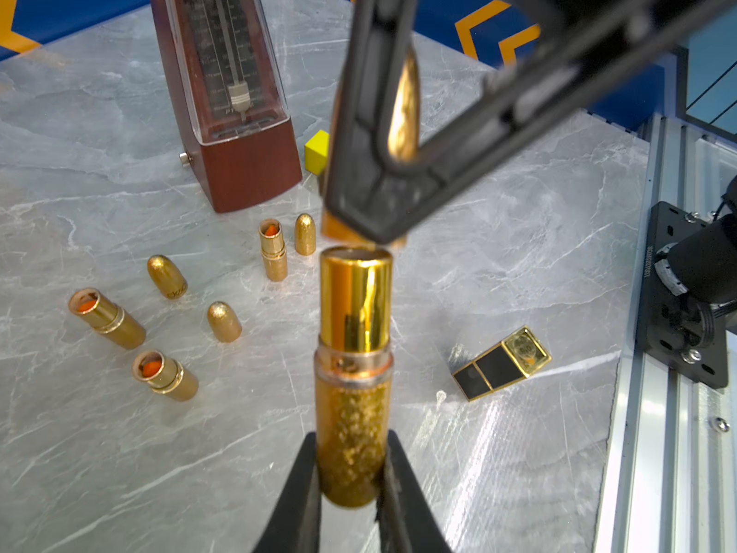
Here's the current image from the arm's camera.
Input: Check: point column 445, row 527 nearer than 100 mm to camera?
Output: No
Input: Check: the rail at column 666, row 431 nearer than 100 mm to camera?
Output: No
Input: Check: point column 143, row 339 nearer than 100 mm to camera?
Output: No
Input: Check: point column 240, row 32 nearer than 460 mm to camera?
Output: Yes
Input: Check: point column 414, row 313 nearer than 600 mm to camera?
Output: Yes
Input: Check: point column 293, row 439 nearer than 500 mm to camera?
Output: Yes
